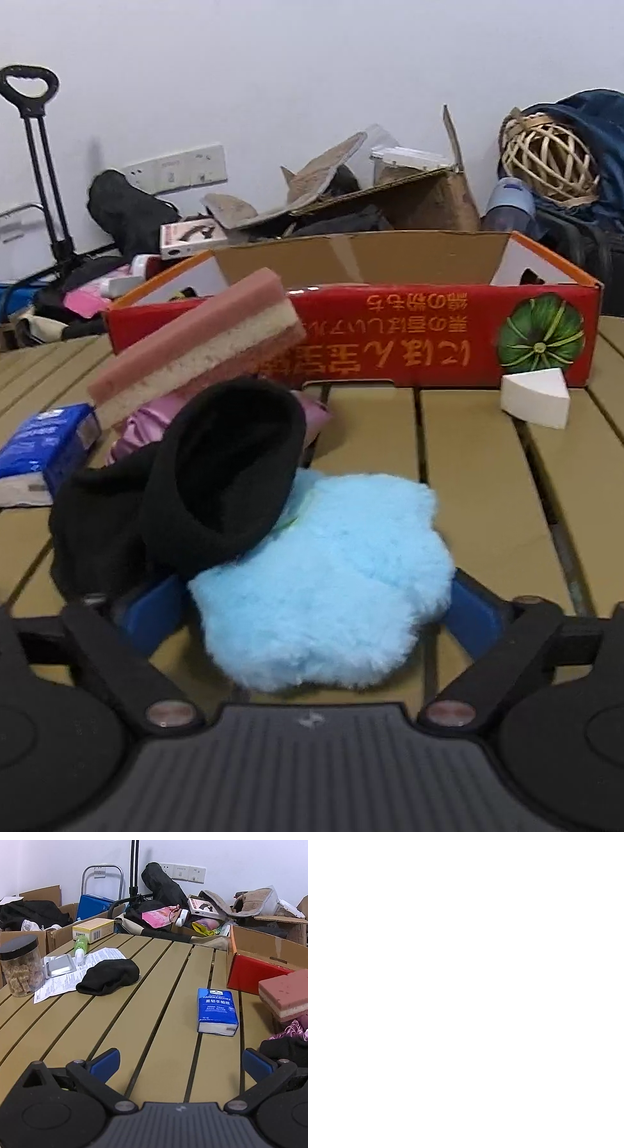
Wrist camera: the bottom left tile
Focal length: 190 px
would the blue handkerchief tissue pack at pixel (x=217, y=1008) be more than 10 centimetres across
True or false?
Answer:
False.
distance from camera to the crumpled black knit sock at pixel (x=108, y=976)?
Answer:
Roughly 29.8 centimetres.
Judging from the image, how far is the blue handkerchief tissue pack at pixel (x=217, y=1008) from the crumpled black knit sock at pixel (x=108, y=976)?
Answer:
Roughly 18.0 centimetres.
